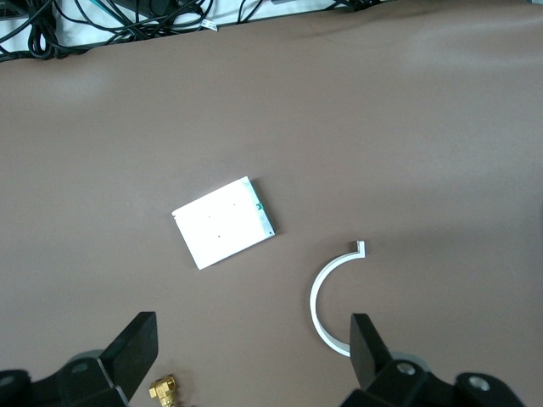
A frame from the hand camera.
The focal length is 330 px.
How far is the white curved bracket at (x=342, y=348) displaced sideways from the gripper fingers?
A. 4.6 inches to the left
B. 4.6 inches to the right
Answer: B
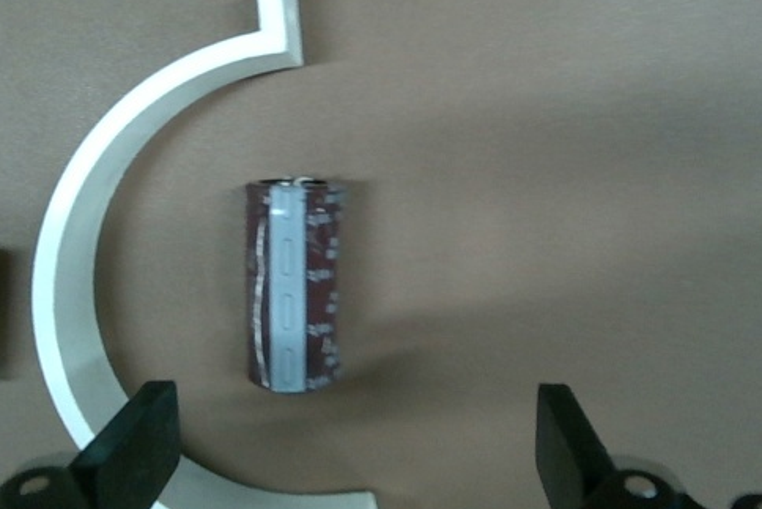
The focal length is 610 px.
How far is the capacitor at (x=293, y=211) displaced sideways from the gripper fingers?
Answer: 0.7 inches to the left.
